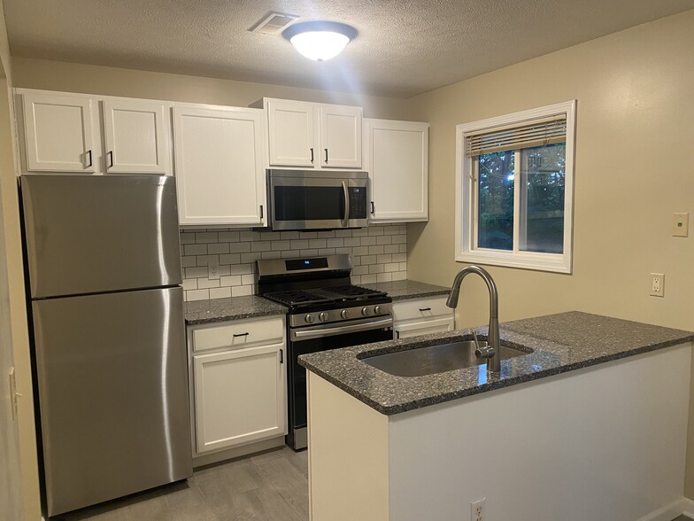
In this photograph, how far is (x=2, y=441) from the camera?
1.01 meters

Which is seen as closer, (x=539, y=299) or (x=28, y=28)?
(x=28, y=28)

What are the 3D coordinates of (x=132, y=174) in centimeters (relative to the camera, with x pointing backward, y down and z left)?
(-302, -49, 122)

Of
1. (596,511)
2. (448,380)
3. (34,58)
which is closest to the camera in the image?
(448,380)

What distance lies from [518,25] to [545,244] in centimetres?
135

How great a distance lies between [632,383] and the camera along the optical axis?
90.9 inches

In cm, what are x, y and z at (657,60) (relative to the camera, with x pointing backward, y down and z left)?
(-254, -96, -149)

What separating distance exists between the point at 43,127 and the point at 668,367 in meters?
3.32

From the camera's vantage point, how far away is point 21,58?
2977 mm

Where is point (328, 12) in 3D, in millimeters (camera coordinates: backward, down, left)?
(-2361, -1104, 81)

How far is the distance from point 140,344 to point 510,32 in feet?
8.10

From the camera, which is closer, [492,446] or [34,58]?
[492,446]

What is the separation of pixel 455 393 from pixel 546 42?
6.88 feet

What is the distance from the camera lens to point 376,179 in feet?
12.6

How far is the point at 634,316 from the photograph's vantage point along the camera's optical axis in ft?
8.98

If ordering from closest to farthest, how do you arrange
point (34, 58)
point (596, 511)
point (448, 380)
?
point (448, 380) < point (596, 511) < point (34, 58)

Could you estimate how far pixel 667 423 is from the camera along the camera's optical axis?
2484mm

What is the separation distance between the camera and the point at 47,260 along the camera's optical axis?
2467mm

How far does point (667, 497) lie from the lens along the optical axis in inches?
99.1

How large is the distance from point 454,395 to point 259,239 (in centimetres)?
231

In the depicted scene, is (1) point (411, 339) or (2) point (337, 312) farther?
(2) point (337, 312)

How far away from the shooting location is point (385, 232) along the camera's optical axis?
14.2 ft

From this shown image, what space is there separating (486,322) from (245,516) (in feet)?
6.60
